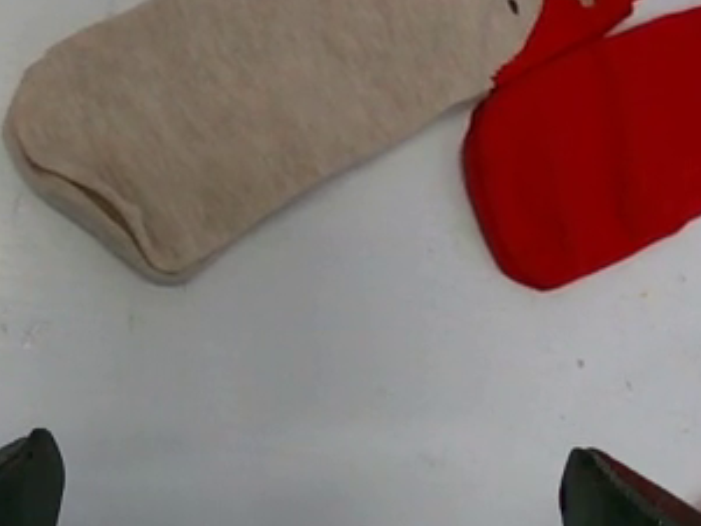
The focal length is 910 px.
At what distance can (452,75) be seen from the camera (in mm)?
329

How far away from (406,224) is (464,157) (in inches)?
1.37

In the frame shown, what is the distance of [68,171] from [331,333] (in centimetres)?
10.3

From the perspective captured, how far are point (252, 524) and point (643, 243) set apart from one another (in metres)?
0.189

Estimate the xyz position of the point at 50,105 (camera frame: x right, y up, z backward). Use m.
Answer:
(-0.090, 0.047, -0.278)

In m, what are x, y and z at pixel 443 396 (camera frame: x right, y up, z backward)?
(0.034, -0.050, -0.333)

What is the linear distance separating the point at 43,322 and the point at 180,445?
58mm

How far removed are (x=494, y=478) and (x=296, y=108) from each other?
0.504ft

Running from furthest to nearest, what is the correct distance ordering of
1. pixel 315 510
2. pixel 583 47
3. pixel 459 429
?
pixel 583 47
pixel 459 429
pixel 315 510

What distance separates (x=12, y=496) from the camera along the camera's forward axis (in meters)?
0.126

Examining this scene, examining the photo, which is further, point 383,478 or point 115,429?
point 383,478

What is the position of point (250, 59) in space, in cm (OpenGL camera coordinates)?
(-3.2, 6.5, -30.2)

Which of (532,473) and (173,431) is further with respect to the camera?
(532,473)

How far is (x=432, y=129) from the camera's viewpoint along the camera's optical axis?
341mm

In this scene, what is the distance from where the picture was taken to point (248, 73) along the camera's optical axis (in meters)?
0.301

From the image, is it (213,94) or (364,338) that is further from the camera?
(364,338)

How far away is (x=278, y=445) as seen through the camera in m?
0.306

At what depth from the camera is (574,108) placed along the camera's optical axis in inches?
13.85

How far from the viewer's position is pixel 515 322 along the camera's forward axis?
349mm

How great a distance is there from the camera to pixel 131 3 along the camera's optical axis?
30.2 centimetres

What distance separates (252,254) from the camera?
0.310 meters

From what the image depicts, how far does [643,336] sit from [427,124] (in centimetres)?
12.7

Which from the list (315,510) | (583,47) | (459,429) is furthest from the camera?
(583,47)
